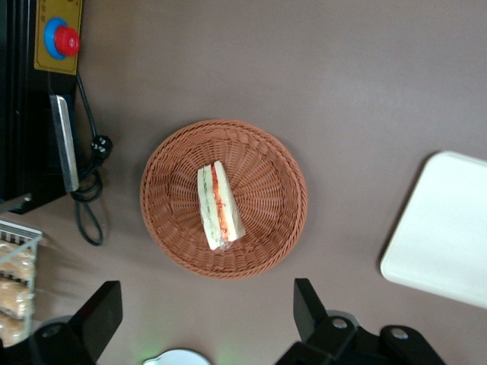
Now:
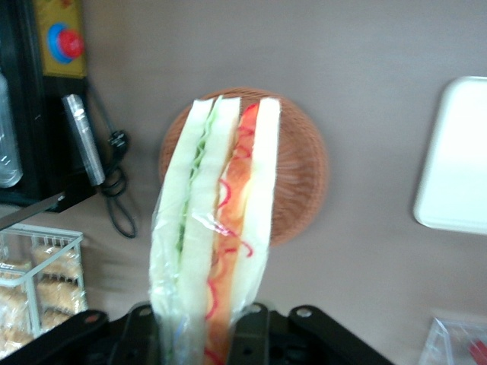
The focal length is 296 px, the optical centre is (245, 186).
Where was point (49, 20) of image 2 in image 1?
[50, 12]
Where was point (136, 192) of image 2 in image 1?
[110, 199]
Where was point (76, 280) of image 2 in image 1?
[26, 281]
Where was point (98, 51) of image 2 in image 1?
[96, 51]
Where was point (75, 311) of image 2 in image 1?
[19, 313]
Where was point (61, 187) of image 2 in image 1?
[30, 186]
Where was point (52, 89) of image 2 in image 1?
[43, 84]
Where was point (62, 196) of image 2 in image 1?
[30, 197]
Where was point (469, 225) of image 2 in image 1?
[425, 284]
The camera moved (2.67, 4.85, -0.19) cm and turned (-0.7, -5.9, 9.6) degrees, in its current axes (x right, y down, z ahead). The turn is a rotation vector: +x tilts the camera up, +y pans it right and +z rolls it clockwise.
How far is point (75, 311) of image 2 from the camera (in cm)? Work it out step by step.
Same point in image 1: (19, 313)
Lens distortion: small
With the camera's turn undone = (19, 313) rotated by (0.7, 5.9, -9.6) degrees = (86, 332)
Parallax in y = 332 - 311 = 21 px
Pixels from centre = 332 - 186 = 146 px
Depth = (focal length · move down - pixels from centre · move ahead) / parallax = (296 · 4.85 - 146 · (-0.19)) / 21 = (1435.6 - (-27.74)) / 21 = 1463.34 / 21 = 69.7 cm
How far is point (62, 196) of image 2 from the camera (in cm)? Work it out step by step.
Same point in image 1: (30, 197)
Lens distortion: small
With the camera's turn undone = (30, 197) rotated by (0.7, 5.9, -9.6) degrees = (78, 224)
Parallax in y = 224 - 196 = 28 px
Pixels from centre = 224 - 186 = 38 px
Depth = (focal length · move down - pixels from centre · move ahead) / parallax = (296 · 4.85 - 38 · (-0.19)) / 28 = (1435.6 - (-7.22)) / 28 = 1442.82 / 28 = 51.5 cm
